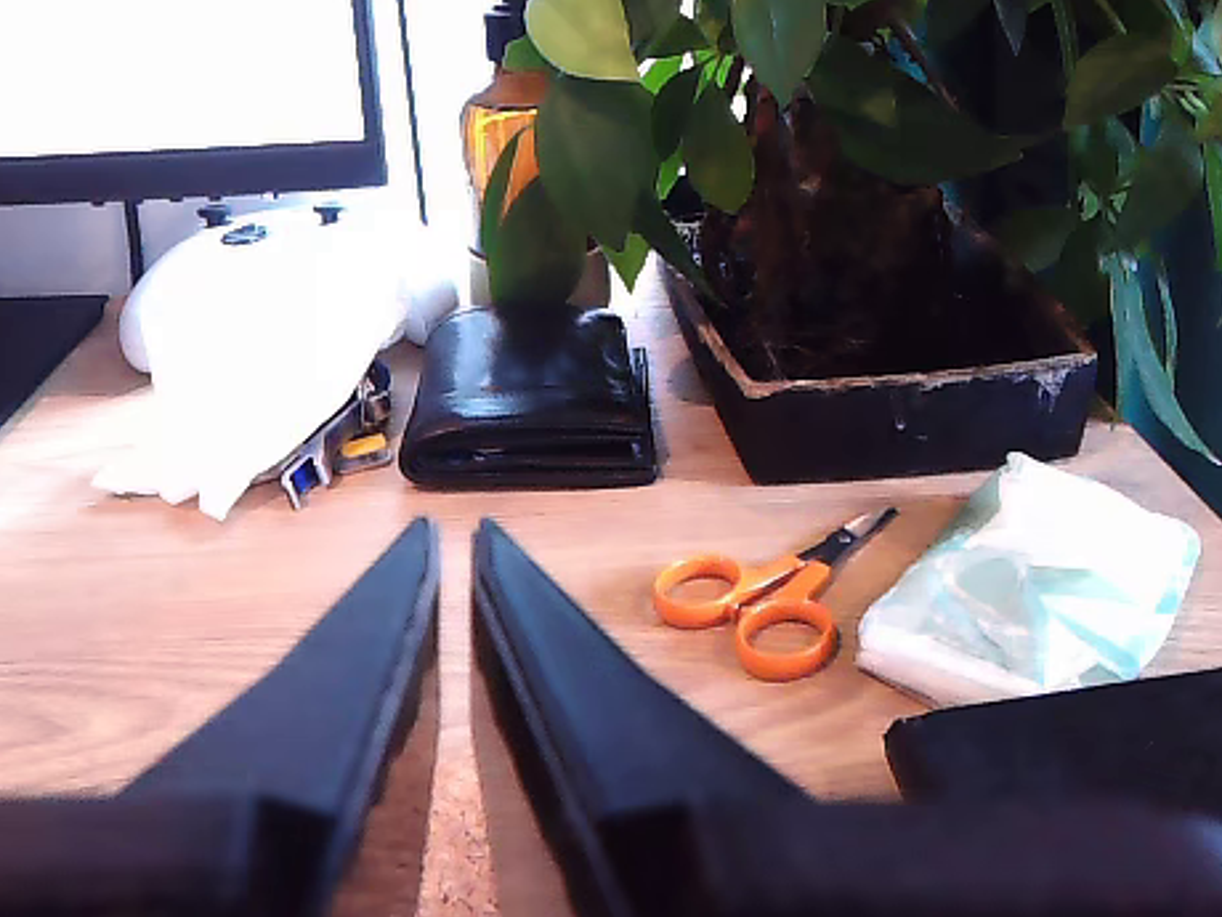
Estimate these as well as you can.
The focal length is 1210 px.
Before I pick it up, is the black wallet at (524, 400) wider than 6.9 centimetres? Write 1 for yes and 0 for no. 1
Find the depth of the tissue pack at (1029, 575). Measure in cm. Roughly 31.8 centimetres from the viewpoint.
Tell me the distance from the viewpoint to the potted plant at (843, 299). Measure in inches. It's about 19.0 inches away.
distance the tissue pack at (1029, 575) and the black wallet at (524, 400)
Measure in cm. Just about 18.3 centimetres.
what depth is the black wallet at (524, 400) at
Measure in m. Maybe 0.451 metres.
